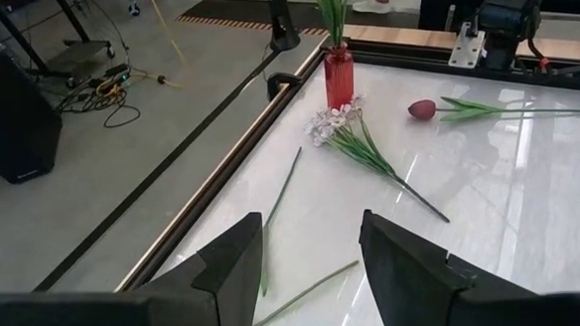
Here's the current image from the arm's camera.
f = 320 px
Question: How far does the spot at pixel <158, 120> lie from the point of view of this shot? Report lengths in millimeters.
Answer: 2194 mm or so.

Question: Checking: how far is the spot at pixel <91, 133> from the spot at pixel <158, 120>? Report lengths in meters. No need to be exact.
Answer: Estimated: 0.49 m.

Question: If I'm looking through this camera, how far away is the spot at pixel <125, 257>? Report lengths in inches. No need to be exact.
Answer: Approximately 58 in.

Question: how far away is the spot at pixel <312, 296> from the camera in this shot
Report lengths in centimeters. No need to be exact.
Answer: The depth is 41 cm.

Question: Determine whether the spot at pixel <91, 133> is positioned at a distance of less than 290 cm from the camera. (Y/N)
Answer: Y.

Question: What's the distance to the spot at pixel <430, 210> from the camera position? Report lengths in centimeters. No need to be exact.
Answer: 47 cm or so.

